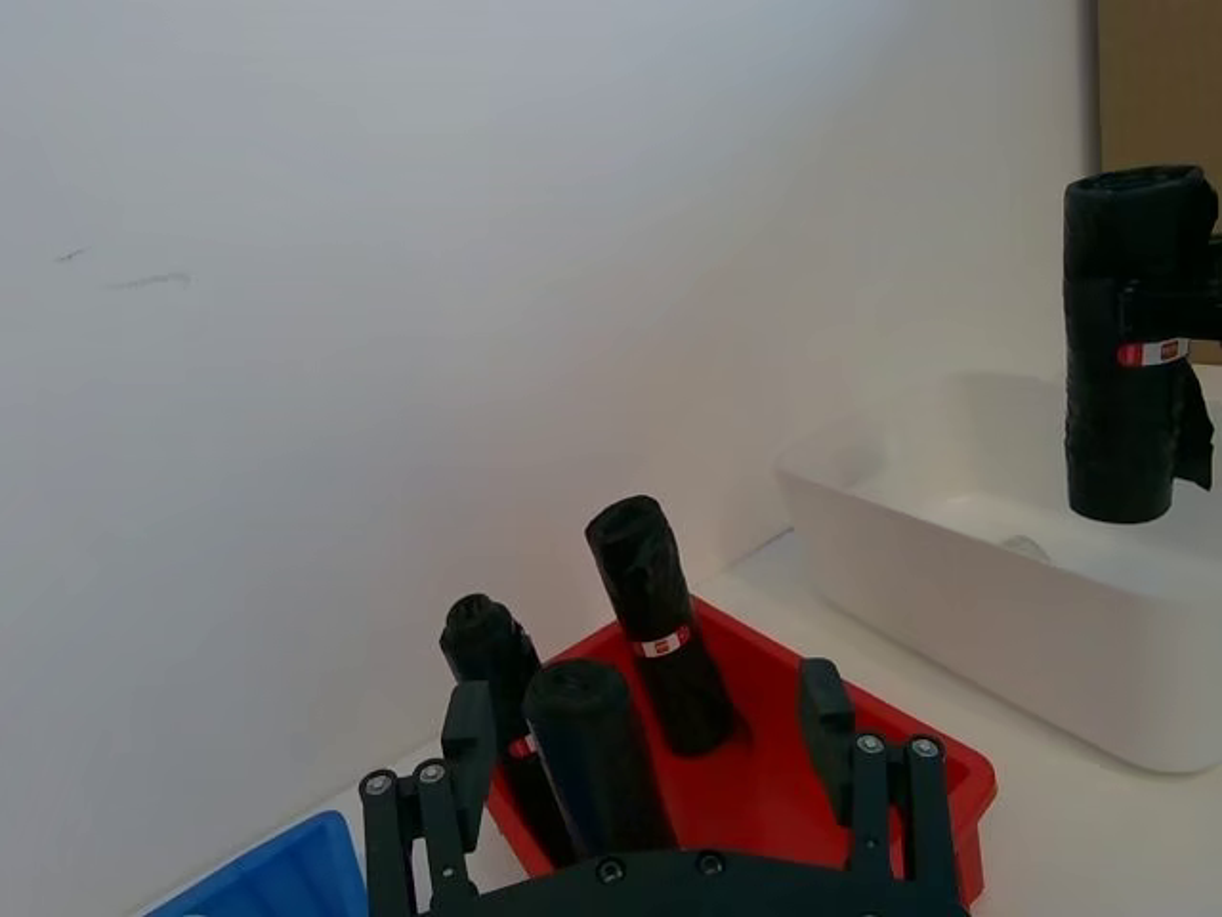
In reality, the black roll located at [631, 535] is 4 centimetres wide.
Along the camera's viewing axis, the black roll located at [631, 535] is 39 centimetres out.
